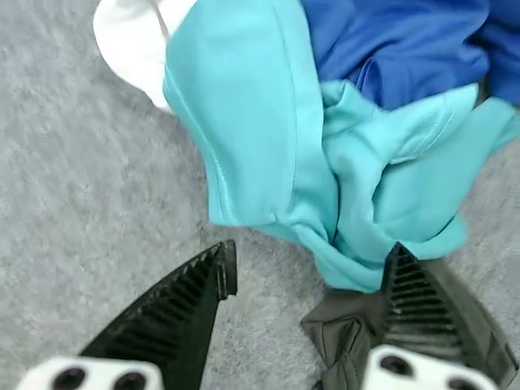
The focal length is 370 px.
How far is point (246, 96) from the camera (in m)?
0.180
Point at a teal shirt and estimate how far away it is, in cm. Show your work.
Location: (342, 176)
Opposite edges: (166, 66), (456, 212)
Size in the image = √((456 − 166)² + (212 − 66)²) = 325 px
True size ≈ 18.6 cm
Depth = focal length × true size / size in the image = 370 × 18.6 / 325 = 21.2 cm
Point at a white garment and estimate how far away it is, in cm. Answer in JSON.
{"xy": [131, 36], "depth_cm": 21.0}
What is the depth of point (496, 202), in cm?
25.7
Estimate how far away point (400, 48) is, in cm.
21.1
